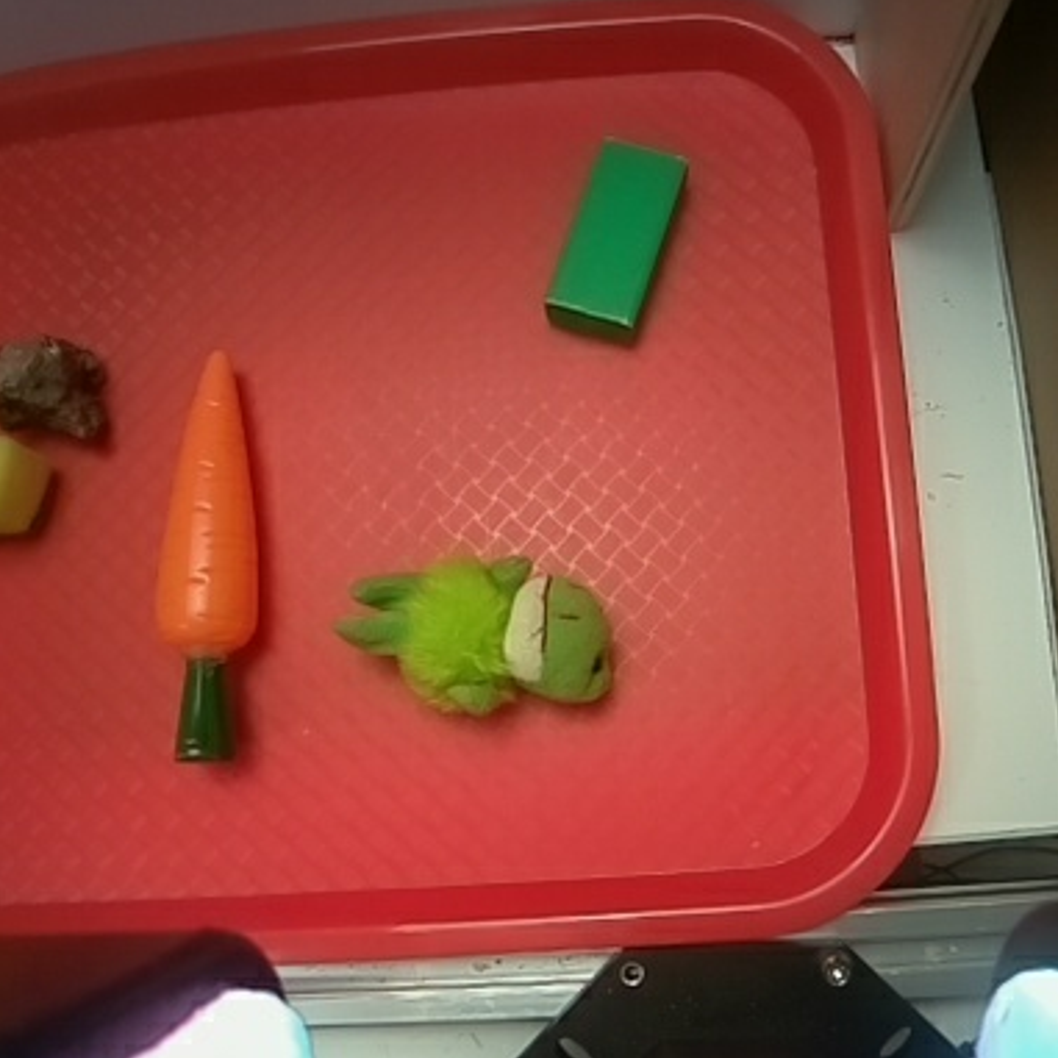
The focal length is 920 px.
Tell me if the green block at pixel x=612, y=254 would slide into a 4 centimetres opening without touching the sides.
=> yes
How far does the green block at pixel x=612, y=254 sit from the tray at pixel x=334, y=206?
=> approx. 9.2 centimetres
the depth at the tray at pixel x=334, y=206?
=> approx. 28.4 centimetres
